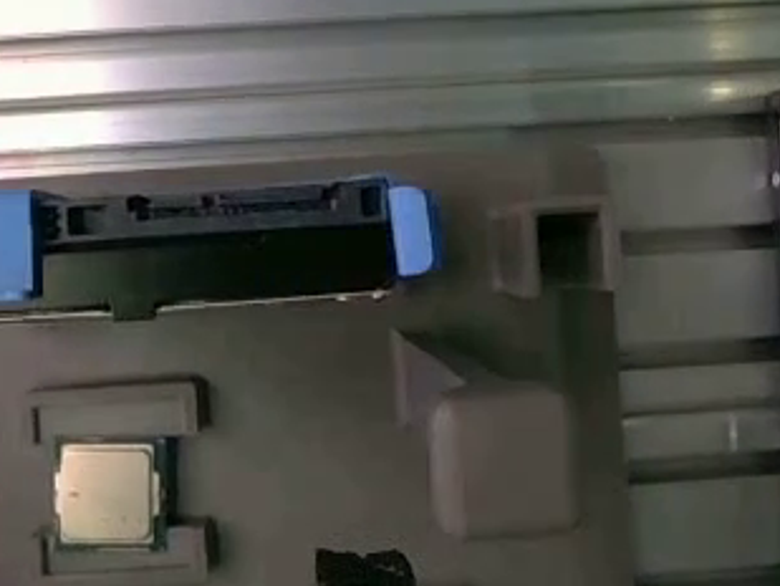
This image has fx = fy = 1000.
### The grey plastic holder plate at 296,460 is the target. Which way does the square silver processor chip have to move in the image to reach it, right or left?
right

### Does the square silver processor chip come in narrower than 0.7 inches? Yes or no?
no

